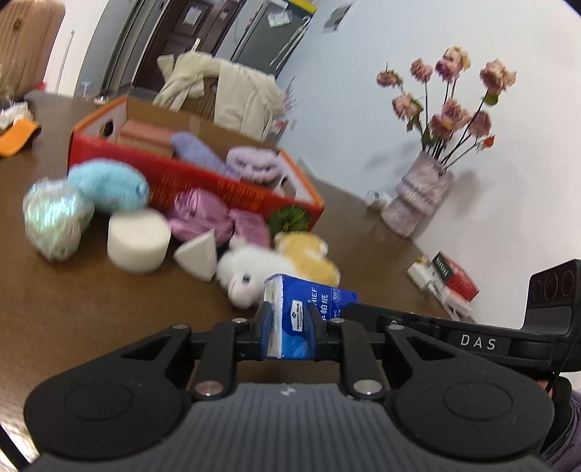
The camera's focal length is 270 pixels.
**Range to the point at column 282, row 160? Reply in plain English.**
The point at column 282, row 160 sits 19.6 inches from the camera.

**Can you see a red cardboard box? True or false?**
True.

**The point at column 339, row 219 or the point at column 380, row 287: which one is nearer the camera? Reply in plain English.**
Between the point at column 339, row 219 and the point at column 380, row 287, the one more in the foreground is the point at column 380, row 287.

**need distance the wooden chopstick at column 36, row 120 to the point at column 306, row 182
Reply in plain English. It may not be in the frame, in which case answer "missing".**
missing

